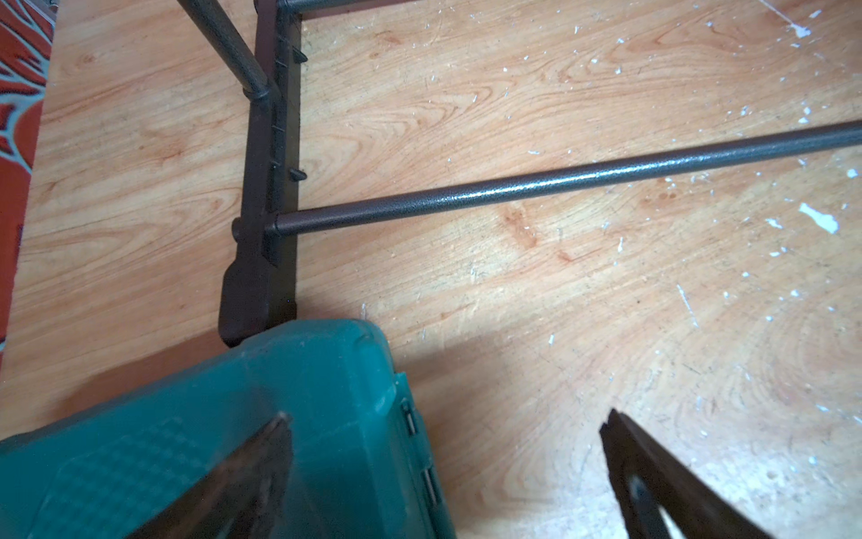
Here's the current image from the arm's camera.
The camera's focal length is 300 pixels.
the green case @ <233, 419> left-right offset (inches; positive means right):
-2.9
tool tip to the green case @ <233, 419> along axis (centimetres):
1.1
